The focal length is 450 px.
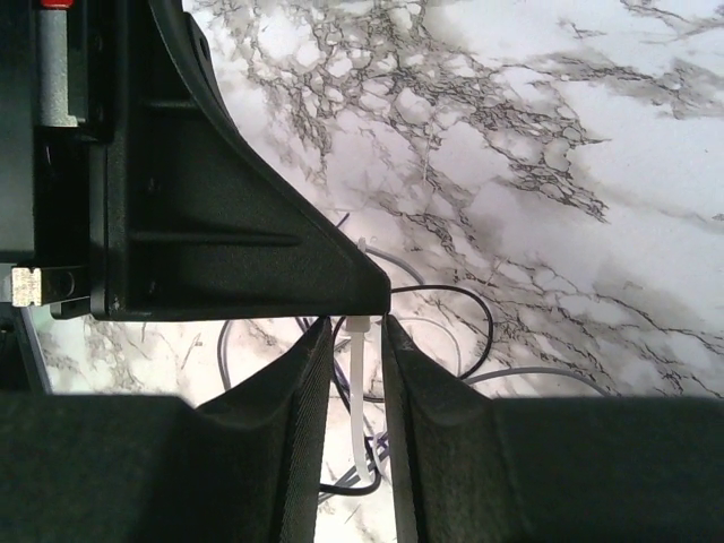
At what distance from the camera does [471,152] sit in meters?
0.311

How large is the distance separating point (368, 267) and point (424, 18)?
0.322 meters

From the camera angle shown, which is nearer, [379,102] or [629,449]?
[629,449]

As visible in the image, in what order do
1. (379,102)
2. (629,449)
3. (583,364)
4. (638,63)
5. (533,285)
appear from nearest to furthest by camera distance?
1. (629,449)
2. (583,364)
3. (533,285)
4. (638,63)
5. (379,102)

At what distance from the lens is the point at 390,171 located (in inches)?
12.92

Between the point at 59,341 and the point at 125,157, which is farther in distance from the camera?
the point at 59,341

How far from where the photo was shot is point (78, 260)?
12.1cm

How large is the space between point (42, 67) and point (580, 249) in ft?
0.850

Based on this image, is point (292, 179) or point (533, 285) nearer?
point (533, 285)

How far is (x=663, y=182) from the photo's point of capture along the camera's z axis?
258 mm

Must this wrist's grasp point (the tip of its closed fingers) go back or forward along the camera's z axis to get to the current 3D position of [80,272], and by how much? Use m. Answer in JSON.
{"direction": "back", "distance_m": 0.030}

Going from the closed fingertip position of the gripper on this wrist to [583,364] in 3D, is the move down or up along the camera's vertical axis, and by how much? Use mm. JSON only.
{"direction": "down", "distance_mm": 31}

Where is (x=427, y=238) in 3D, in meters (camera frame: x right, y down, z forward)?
(0.042, -0.024, 0.298)

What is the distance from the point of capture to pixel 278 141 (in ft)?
1.250

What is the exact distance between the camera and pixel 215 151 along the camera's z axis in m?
0.134

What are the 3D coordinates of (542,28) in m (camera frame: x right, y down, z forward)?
(0.134, -0.184, 0.330)

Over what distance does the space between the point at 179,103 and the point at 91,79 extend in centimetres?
2.2

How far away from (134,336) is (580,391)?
0.323m

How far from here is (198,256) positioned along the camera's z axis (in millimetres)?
136

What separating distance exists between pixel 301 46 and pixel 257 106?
7.4 cm

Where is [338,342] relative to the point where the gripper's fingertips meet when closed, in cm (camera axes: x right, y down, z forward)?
(-1.1, 2.6, 14.1)

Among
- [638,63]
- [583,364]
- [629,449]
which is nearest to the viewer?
[629,449]

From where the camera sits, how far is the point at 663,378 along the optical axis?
0.729 ft

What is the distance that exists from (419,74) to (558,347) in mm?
238

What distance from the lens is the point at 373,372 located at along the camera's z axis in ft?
0.903

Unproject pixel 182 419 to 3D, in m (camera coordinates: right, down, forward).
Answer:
(-0.014, 0.011, 0.034)

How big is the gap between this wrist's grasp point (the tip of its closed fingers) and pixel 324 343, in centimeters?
2.9
